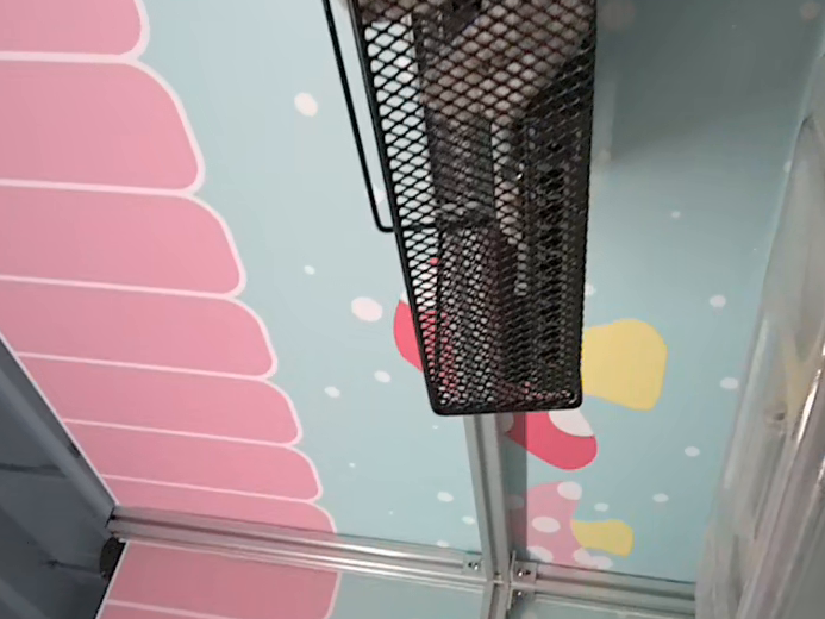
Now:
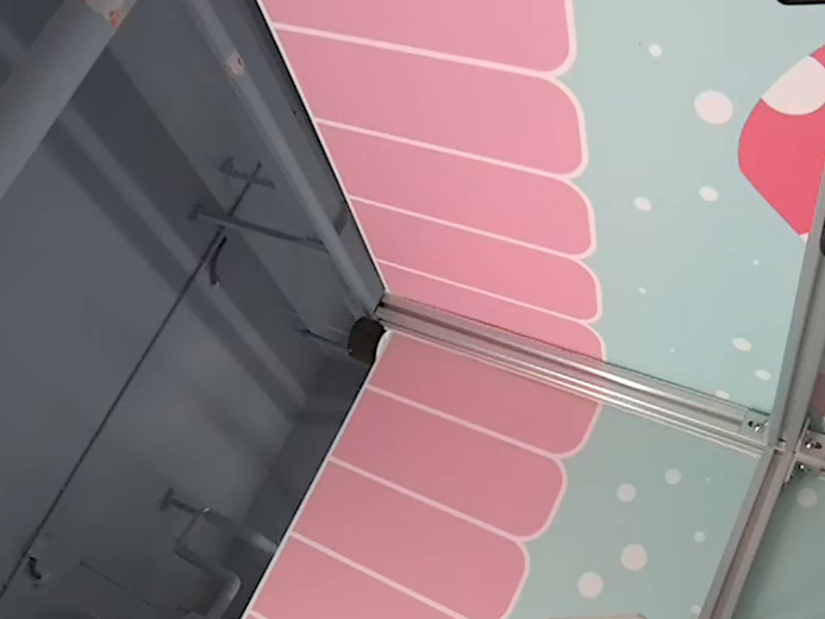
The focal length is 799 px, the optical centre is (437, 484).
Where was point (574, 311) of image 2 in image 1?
[297, 493]
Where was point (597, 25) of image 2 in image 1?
[256, 254]
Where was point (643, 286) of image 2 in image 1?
[350, 461]
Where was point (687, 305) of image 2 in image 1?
[391, 471]
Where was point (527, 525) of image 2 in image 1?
out of view
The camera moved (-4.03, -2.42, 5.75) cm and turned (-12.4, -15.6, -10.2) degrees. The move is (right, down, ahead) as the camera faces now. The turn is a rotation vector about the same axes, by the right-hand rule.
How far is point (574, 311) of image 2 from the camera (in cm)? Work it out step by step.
Same point in image 1: (297, 493)
Lens distortion: small, but non-square pixels can throw off triangulation
Depth ≈ 90.1 cm
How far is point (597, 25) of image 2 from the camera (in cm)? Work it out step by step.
Same point in image 1: (256, 254)
Lens distortion: small, but non-square pixels can throw off triangulation
Depth ≈ 56.3 cm
